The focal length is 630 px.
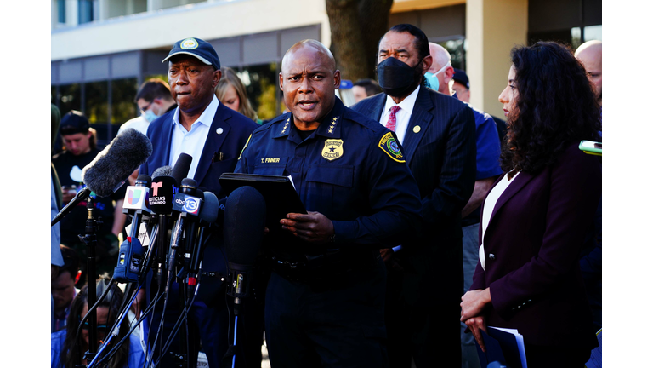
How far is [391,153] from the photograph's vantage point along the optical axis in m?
2.86

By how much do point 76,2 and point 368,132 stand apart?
2861 centimetres

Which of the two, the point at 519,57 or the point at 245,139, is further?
the point at 245,139

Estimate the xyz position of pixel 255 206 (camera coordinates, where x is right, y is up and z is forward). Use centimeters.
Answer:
(-27, -9, 241)

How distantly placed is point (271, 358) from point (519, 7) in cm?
1448

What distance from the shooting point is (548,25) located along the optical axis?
598 inches

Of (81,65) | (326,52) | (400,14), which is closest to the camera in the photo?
(326,52)

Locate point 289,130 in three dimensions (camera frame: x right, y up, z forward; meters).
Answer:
(-0.18, 0.26, 3.04)

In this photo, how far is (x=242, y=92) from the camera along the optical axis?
18.0ft

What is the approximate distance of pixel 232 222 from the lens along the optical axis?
7.84 ft

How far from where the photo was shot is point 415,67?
386 centimetres

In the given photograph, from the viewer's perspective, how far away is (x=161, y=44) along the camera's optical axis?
2348 centimetres

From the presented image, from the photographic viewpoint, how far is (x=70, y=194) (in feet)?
20.7

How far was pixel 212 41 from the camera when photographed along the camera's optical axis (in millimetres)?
22141

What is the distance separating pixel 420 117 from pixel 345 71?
20.2 ft

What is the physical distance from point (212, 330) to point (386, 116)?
64.9 inches

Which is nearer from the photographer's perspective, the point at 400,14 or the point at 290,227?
the point at 290,227

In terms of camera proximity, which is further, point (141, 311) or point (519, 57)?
point (141, 311)

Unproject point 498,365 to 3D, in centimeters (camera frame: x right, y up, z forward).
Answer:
(70, -73, 256)

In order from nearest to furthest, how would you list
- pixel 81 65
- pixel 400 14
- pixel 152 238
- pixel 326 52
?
pixel 152 238, pixel 326 52, pixel 400 14, pixel 81 65

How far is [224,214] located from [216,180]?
1.11 metres

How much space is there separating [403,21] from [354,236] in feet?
51.7

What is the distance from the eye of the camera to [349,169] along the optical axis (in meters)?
2.81
